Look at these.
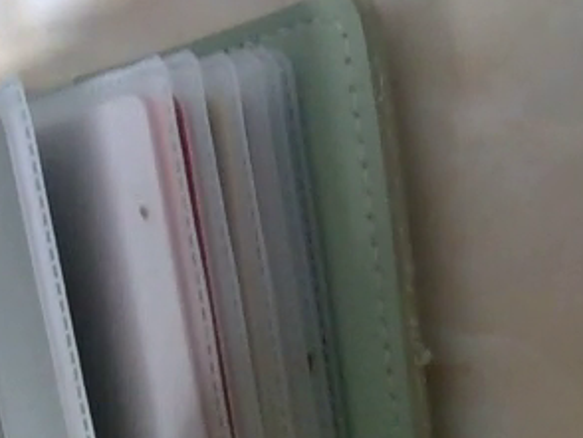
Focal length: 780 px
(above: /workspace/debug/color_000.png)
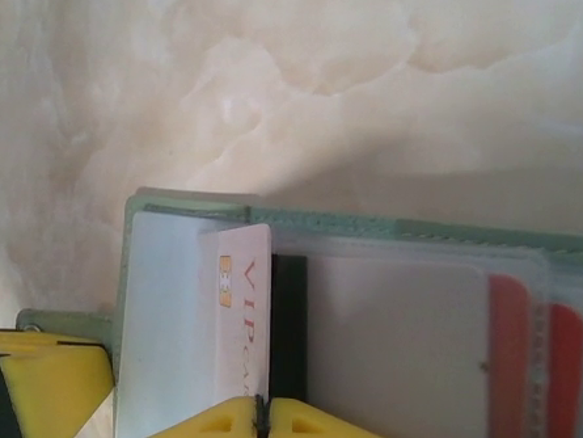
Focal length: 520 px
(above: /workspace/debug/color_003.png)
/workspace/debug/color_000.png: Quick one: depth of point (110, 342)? 101 mm
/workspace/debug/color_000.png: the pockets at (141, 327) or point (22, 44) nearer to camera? The pockets at (141, 327)
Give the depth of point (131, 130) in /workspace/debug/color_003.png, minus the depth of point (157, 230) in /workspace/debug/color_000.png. 83 mm
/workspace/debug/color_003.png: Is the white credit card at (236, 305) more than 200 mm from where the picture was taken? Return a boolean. False
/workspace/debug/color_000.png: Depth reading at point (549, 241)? 84 mm
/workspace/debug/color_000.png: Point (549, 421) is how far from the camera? 86 mm
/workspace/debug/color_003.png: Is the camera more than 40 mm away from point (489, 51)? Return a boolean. True
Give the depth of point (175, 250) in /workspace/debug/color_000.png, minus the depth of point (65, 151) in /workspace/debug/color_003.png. -117 mm
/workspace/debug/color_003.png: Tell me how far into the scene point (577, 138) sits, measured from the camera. 85 mm
